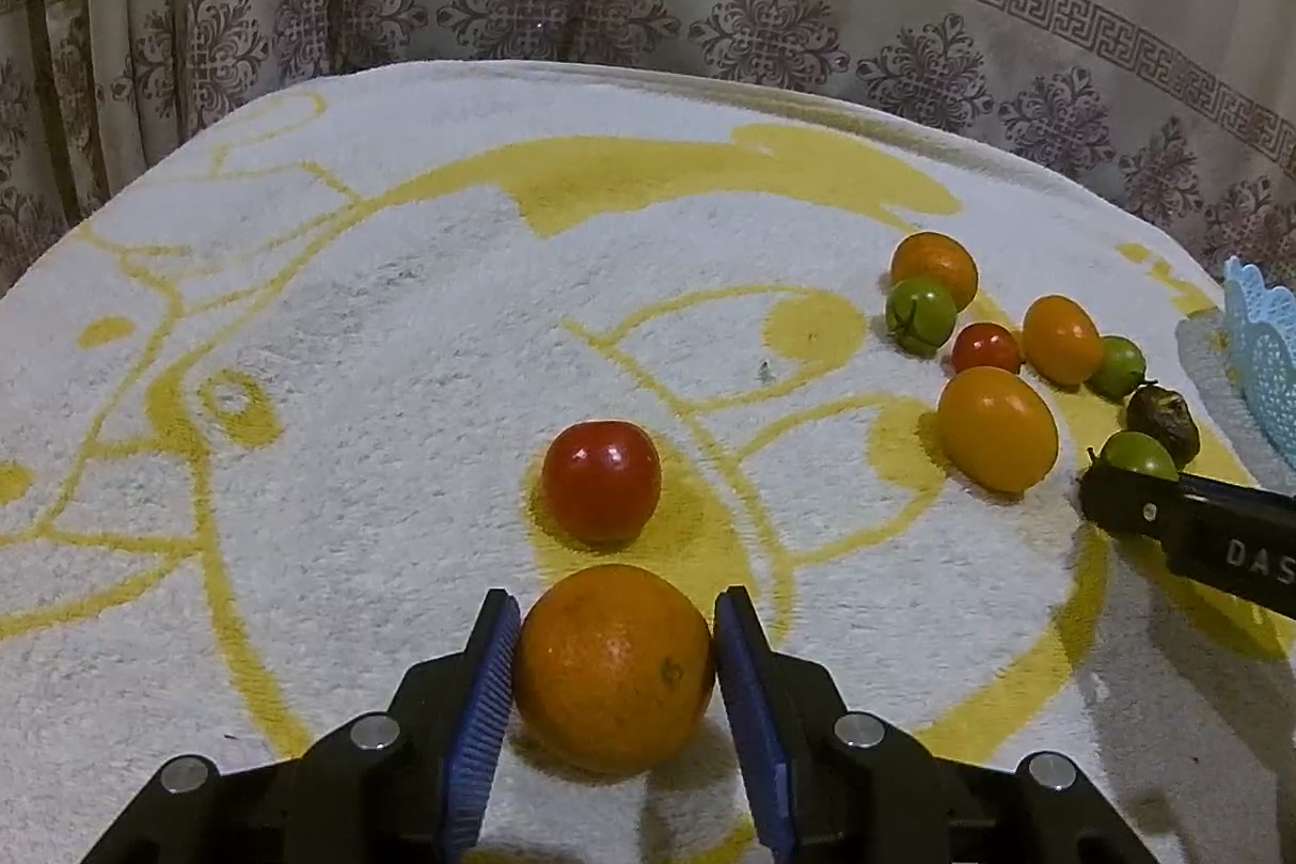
If the small red tomato at column 602, row 464 were picked up and set down at the yellow-and-white cloth at column 223, row 473, which way would it have moved across the image: left or right?
Answer:
left
Where the yellow-and-white cloth at column 223, row 473 is the reference, is the orange at column 614, row 652 right or left of it in the photo?
Answer:
right
At a 2 in opening, is the orange at column 614, row 652 too wide for the gripper fingers? (yes/no)
Answer:
no
Does the small red tomato at column 602, row 464 measure under 3 in across? (yes/no)
Answer:
yes
Where is the small red tomato at column 602, row 464 vertically in the frame compared to the orange at column 614, row 652, up or down?
Answer:
up
Toward the orange at column 614, row 652 in the image: is the yellow-and-white cloth at column 223, row 473 moved up or down?
Answer:
down
